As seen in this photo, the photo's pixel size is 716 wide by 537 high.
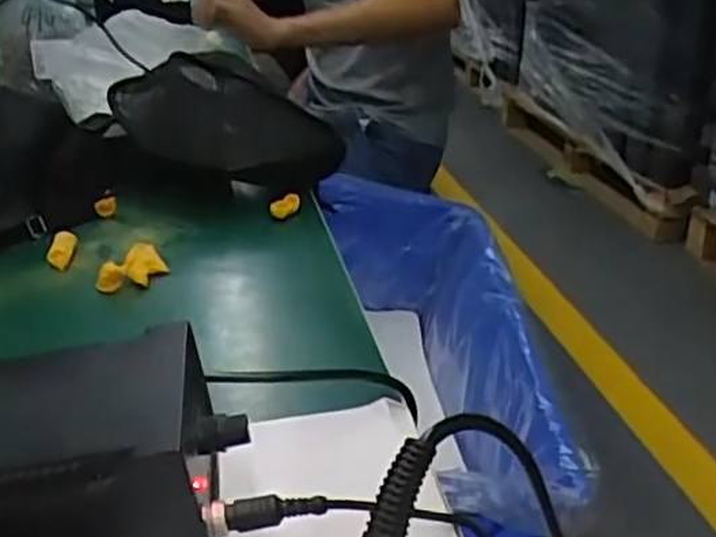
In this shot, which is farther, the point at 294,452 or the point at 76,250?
the point at 76,250

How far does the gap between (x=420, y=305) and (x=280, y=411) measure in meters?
0.77

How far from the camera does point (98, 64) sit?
98.2 cm

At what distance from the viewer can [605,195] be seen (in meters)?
2.07

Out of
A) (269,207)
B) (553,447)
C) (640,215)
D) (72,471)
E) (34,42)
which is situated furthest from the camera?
(640,215)

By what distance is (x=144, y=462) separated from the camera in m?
0.34

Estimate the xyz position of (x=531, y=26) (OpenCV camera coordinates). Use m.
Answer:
(0.419, -0.586, 2.034)

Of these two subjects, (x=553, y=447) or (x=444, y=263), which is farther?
(x=444, y=263)

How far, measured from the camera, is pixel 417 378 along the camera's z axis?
4.344 ft

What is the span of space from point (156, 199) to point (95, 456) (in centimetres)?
52.0

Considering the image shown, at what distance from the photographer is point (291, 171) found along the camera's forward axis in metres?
0.80

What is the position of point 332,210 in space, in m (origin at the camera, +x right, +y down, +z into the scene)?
(-0.035, -0.077, 1.070)

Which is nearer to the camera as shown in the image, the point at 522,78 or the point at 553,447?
the point at 553,447

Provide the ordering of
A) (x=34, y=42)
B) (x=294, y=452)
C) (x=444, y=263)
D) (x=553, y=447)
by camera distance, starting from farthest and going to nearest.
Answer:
1. (x=444, y=263)
2. (x=34, y=42)
3. (x=553, y=447)
4. (x=294, y=452)

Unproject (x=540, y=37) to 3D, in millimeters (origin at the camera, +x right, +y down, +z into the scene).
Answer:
(443, -565, 2054)

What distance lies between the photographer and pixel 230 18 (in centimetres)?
107.8

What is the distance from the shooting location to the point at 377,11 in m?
1.16

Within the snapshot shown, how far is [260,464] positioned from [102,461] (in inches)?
5.14

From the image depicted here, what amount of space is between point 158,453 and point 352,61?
96.4 cm

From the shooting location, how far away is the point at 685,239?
5.907ft

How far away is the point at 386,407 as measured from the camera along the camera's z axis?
19.18 inches

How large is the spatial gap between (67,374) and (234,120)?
1.677 feet

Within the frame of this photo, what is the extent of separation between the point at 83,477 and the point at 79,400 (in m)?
0.05
